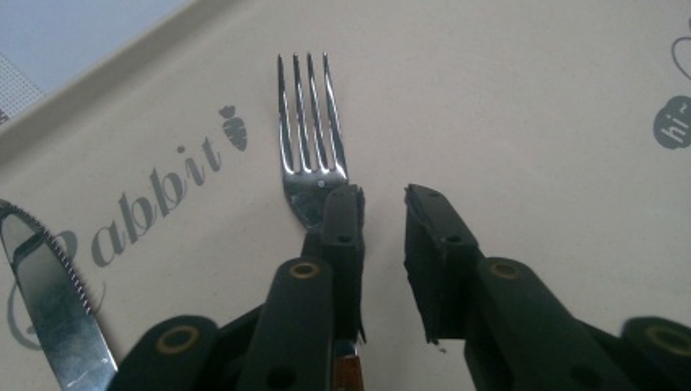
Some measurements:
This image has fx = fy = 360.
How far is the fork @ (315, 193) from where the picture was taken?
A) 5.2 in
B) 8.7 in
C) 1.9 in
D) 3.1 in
A
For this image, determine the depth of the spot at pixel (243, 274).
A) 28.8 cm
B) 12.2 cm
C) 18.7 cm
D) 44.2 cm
B
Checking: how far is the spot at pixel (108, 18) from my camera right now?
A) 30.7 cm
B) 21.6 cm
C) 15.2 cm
C
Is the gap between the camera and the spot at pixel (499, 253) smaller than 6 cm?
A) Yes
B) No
B
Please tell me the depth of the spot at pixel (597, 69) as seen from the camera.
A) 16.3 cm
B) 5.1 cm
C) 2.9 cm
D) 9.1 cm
A
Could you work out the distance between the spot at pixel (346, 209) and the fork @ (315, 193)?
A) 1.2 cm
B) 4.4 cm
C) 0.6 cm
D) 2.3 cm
B
